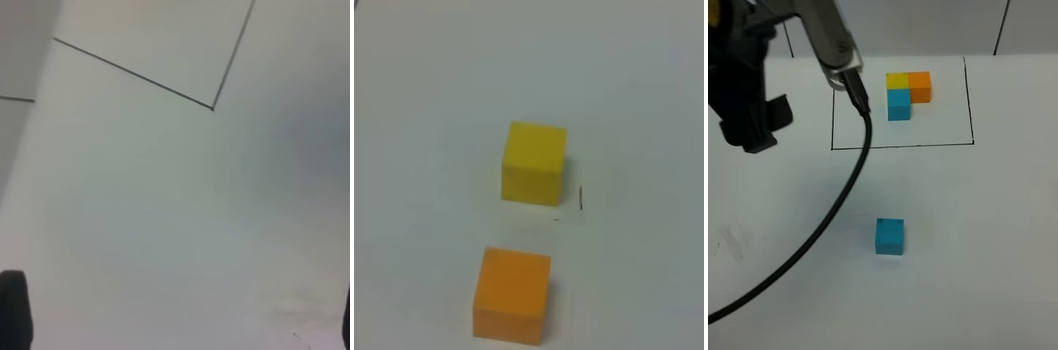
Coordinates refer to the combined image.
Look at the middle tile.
Straight-line distance, the yellow cube at pixel (535, 161) to the orange cube at pixel (512, 294)? (in cm) Format: JSON
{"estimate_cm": 10.2}
Straight-line distance, the spot at (515, 136) to the spot at (432, 307)? (in cm) Format: JSON
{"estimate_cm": 12.8}
Straight-line distance, the spot at (451, 20) to the spot at (615, 144)? (in cm) Format: JSON
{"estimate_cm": 20.2}
Straight-line distance, the spot at (690, 173) to the spot at (619, 266)? (in cm) Format: JSON
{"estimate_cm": 10.4}
Am I right that the orange cube at pixel (512, 294) is closer to the camera than the spot at (515, 136), or not? Format: JSON
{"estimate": true}
How far off is the yellow cube at pixel (535, 161) from whoever took this picture? (in cm) Format: JSON
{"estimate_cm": 42.5}
Camera-to-spot at (690, 173) range? (in cm) Format: JSON
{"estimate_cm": 48.0}
What's the distance to the spot at (615, 144) from the camera position? (in cm) Format: JSON
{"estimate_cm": 49.6}
